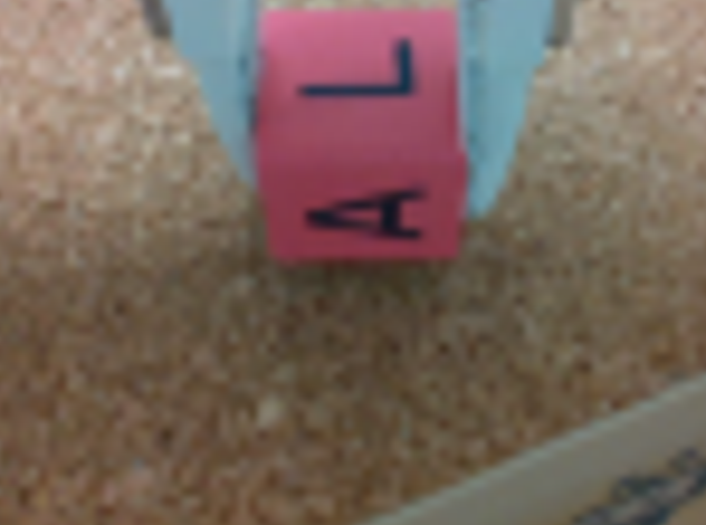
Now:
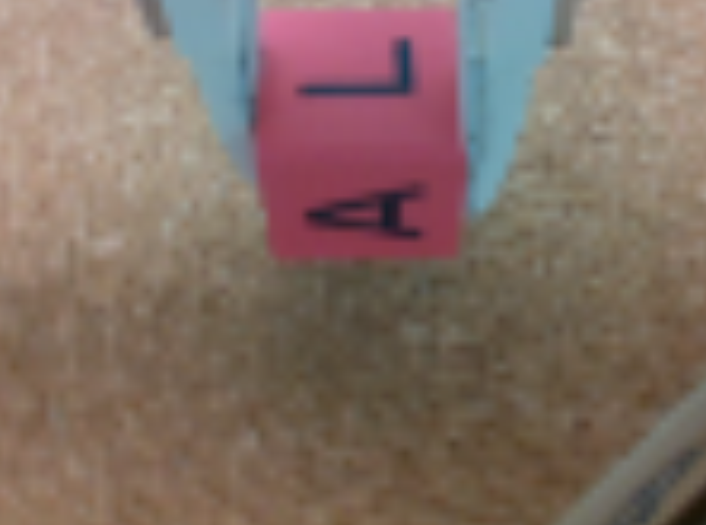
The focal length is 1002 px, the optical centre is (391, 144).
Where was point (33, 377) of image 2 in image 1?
[64, 177]
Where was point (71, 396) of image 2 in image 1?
[94, 203]
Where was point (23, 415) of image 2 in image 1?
[45, 209]
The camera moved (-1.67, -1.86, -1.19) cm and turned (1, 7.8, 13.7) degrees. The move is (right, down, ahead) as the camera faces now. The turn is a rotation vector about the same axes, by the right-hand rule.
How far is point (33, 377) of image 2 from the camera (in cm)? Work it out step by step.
Same point in image 1: (64, 177)
Lens distortion: small
Corrected for the turn = (64, 177) rotated by (-1, -7.8, -13.7) degrees = (-74, 294)
Disparity in x = -74 - 33 = -107 px
Pixels from centre = -74 - 391 = -465 px
Depth = (focal length * move right - pixels from centre * move ahead) / disparity = (1002 * (-1.67) - (-465) * (-1.19)) / (-107) = (-1673.34 - 553.35) / (-107) = -2226.69 / (-107) = 20.8 cm
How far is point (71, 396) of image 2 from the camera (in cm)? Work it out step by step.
Same point in image 1: (94, 203)
Lens distortion: small
Corrected for the turn = (94, 203) rotated by (-1, -7.8, -13.7) degrees = (-35, 313)
Disparity in x = -35 - 71 = -106 px
Pixels from centre = -35 - 391 = -426 px
Depth = (focal length * move right - pixels from centre * move ahead) / disparity = (1002 * (-1.67) - (-426) * (-1.19)) / (-106) = (-1673.34 - 506.94) / (-106) = -2180.28 / (-106) = 20.6 cm
